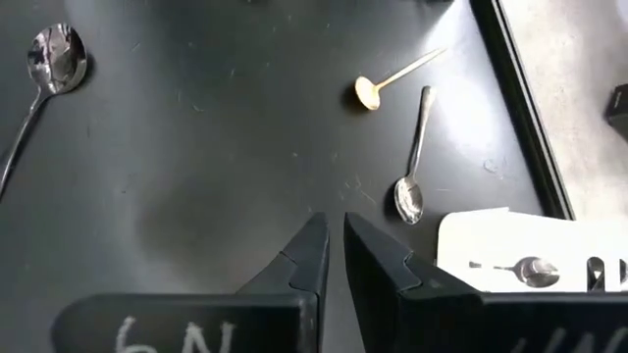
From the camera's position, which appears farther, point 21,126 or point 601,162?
point 601,162

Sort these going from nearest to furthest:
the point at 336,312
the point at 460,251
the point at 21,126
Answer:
1. the point at 21,126
2. the point at 336,312
3. the point at 460,251

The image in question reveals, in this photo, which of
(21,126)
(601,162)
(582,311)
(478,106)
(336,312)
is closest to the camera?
(582,311)

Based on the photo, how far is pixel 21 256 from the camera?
24.2 cm

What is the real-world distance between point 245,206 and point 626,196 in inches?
100.07

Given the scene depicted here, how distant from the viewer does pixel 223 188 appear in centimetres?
29.8

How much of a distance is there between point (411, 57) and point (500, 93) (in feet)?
0.490

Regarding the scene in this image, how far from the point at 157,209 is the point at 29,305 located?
0.113 meters

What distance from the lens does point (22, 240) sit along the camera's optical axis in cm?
24.3

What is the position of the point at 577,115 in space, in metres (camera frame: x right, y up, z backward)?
(1.533, 0.338, -1.821)

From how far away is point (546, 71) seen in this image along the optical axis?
5.763 ft

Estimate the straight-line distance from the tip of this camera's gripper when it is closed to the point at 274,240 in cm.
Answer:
21.2

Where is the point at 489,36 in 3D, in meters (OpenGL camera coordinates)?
(0.244, 0.188, -0.435)

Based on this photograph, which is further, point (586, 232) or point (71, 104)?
point (586, 232)

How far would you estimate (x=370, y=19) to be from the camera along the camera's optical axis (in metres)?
0.372

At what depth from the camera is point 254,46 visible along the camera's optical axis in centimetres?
32.1

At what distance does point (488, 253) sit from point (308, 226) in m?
0.381

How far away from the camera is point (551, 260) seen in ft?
1.339

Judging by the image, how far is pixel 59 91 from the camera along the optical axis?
254mm

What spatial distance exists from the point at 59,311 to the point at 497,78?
545 millimetres

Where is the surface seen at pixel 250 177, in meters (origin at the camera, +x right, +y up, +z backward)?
(-0.059, -0.004, -0.308)

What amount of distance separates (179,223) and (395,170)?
0.235 meters

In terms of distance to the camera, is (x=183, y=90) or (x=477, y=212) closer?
(x=183, y=90)

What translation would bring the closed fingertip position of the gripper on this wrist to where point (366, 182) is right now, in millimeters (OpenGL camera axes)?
(49, 9, -242)

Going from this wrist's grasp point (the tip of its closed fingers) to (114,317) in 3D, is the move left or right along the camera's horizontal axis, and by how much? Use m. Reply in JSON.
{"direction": "left", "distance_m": 0.031}

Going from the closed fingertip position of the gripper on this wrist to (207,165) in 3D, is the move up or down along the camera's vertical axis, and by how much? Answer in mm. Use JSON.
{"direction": "up", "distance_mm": 26}

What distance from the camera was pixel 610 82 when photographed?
1.959 meters
